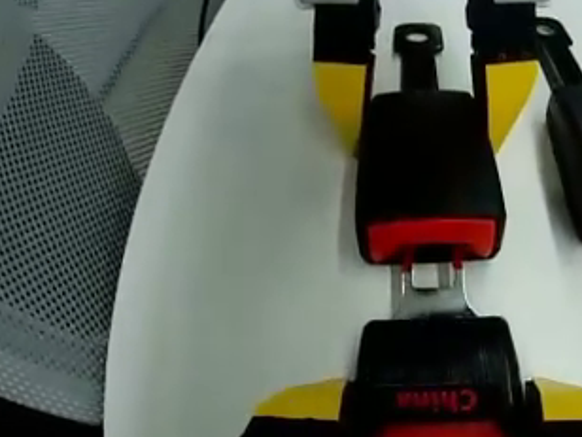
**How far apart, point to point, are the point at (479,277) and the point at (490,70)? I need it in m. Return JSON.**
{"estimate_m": 0.078}

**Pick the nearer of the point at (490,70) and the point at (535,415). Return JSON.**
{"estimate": "point at (535,415)"}

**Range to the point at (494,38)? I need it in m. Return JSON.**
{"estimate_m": 0.118}

